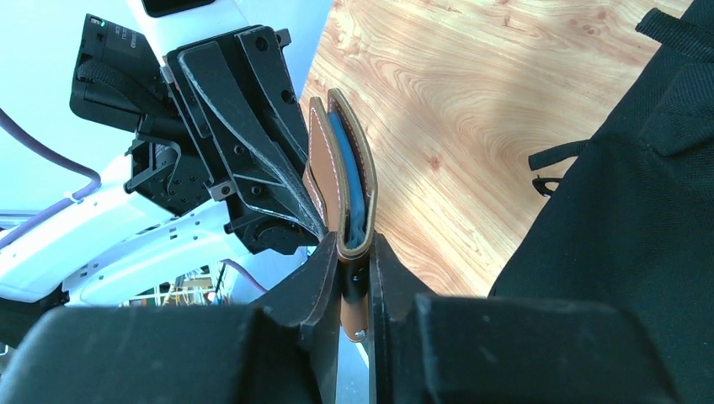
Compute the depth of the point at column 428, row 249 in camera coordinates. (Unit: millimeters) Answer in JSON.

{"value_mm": 373}

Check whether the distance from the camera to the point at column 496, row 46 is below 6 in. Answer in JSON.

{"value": false}

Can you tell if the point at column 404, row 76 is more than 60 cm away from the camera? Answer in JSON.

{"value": false}

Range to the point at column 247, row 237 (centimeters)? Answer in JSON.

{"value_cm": 40}

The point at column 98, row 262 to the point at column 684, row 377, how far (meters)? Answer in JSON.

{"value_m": 0.48}

